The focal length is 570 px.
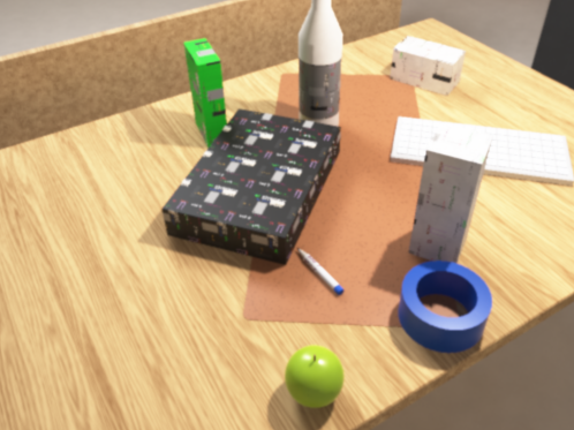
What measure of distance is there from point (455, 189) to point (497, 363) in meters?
0.867

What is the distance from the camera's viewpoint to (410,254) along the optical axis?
84.5cm

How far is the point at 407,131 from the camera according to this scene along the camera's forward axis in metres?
1.045

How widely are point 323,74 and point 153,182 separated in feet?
1.137

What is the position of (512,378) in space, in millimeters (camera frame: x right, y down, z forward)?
(548, 397, 1409)

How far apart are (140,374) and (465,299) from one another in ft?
1.407

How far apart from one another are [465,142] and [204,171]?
0.403 meters

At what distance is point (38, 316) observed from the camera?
2.547 ft

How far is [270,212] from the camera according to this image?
2.733 feet

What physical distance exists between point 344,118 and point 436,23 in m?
0.501

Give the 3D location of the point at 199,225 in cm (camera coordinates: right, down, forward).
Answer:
(-12.8, 1.5, 84.0)

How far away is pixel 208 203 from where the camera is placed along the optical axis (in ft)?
2.791

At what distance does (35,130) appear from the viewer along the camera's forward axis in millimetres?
1214

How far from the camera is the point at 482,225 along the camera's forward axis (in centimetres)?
88.8

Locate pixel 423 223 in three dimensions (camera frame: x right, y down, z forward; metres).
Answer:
(0.190, 0.011, 0.795)

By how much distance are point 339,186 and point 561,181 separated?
0.368 meters

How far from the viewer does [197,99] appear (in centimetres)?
101.7

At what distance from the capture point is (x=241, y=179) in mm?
891
